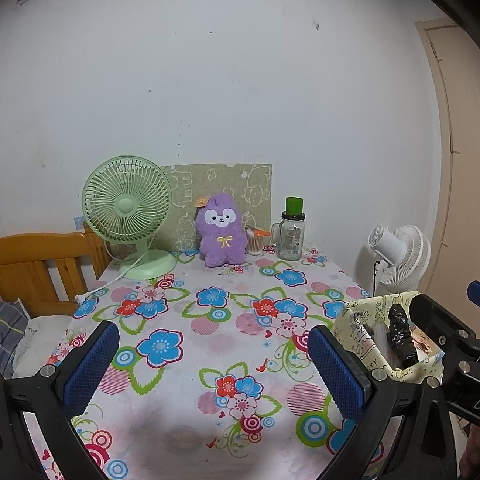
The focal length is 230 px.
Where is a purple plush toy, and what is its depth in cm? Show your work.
Location: (218, 222)
Edges: (200, 234), (242, 226)
Size in the image = √((242 - 200)² + (234 - 226)²) = 43 px
True size ≈ 12.3 cm
Distance = focal length · true size / size in the image = 230 · 12.3 / 43 = 65.8 cm
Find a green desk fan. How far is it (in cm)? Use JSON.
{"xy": [126, 194], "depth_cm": 45.9}
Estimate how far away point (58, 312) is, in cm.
76.8
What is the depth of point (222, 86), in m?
0.561
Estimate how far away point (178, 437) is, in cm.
21.5
